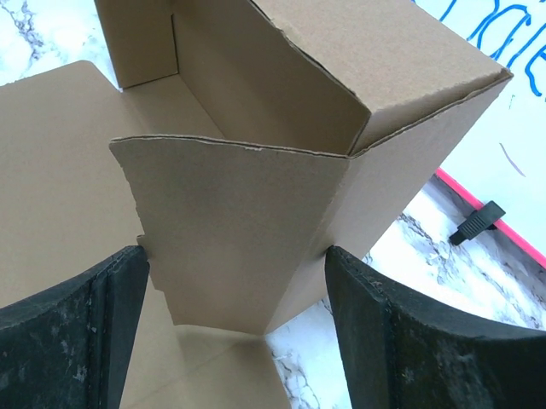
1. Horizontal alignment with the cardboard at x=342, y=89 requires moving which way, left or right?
right
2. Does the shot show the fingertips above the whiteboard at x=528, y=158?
no
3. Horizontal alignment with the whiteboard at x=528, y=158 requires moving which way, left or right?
right
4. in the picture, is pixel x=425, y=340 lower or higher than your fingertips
lower
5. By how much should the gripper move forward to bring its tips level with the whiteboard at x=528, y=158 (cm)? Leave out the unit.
10.9
